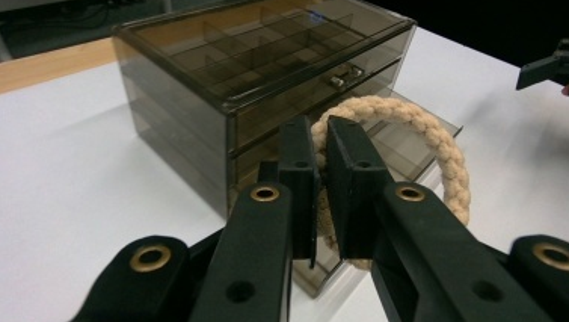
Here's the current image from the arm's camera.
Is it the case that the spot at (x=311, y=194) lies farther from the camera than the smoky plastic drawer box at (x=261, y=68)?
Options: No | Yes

No

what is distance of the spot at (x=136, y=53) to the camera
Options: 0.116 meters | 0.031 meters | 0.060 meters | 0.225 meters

0.225 meters

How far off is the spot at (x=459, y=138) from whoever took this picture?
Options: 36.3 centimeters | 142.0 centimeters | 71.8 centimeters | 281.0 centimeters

36.3 centimeters

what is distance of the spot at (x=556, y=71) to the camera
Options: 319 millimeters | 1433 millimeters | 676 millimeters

319 millimeters

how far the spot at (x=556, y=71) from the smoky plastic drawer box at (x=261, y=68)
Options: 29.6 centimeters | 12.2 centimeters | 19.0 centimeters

29.6 centimeters

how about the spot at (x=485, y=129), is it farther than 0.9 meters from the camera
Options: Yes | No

No

